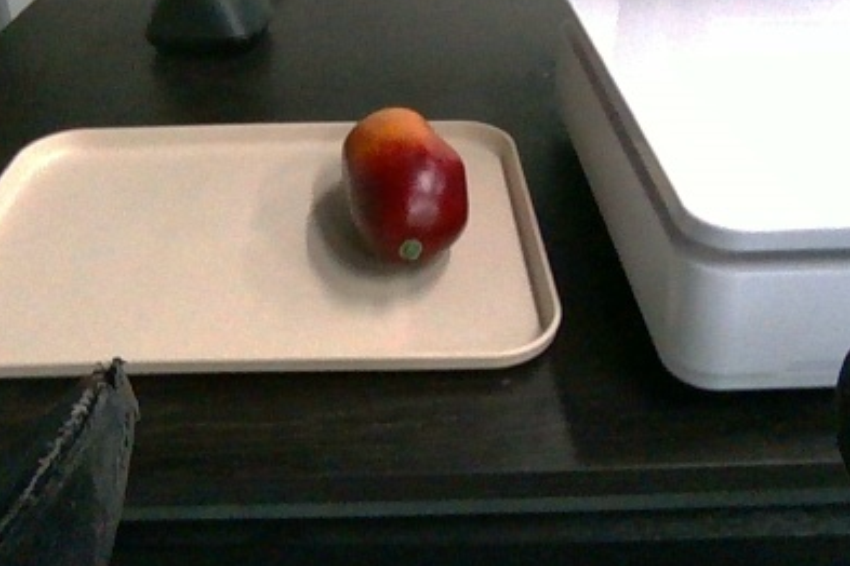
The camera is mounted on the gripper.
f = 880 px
you're the gripper. is the mango @ [405, 189] less than 18 cm from your fingertips? Return a boolean.
false
